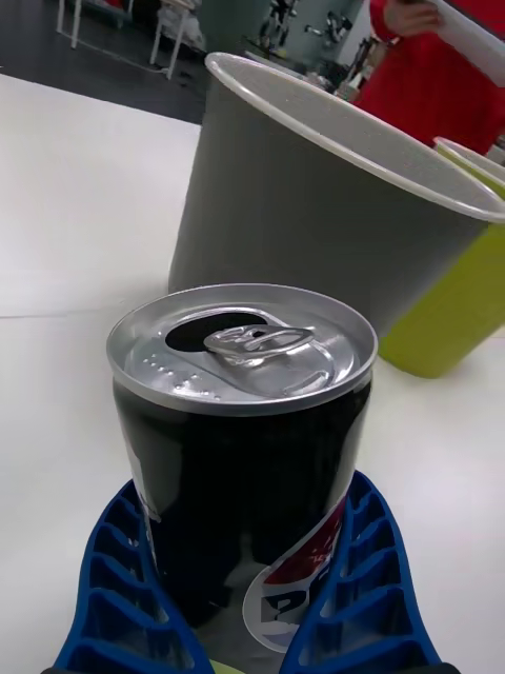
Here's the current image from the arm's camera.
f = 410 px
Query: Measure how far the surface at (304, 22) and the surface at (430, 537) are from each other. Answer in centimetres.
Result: approximately 607.7 centimetres
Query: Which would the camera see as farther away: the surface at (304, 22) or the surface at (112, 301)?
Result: the surface at (304, 22)
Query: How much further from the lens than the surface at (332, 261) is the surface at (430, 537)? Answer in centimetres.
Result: approximately 12.1 centimetres
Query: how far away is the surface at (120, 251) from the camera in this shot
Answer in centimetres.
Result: approximately 46.6 centimetres
